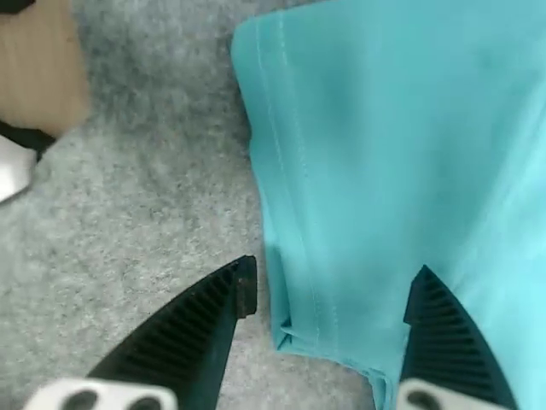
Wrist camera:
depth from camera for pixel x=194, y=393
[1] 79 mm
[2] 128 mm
1
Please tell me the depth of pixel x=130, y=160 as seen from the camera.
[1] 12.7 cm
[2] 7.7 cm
1
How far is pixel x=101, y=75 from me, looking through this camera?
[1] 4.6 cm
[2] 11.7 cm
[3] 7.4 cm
2
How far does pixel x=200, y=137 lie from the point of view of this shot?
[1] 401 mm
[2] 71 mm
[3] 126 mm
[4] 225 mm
3
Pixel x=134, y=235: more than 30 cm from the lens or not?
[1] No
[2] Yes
1
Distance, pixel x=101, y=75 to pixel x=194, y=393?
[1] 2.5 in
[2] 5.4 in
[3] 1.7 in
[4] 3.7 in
4
